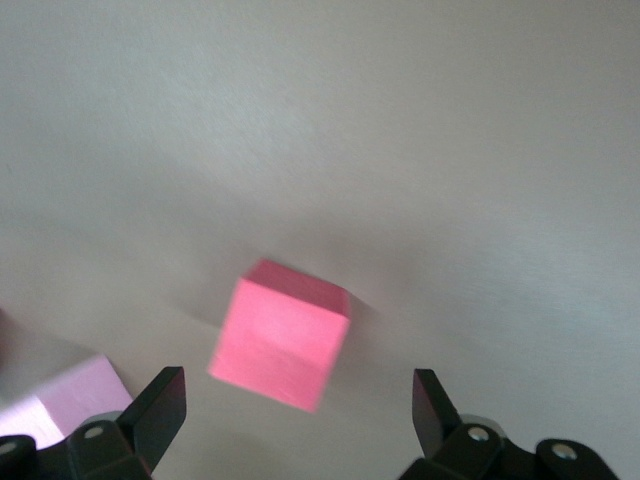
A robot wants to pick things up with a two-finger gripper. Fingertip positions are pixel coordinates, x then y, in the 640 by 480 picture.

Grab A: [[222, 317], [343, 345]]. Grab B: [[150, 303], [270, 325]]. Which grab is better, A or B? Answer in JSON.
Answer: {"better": "A", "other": "finger_hits_object"}

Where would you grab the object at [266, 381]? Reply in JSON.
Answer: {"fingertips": [[221, 305], [348, 351]]}

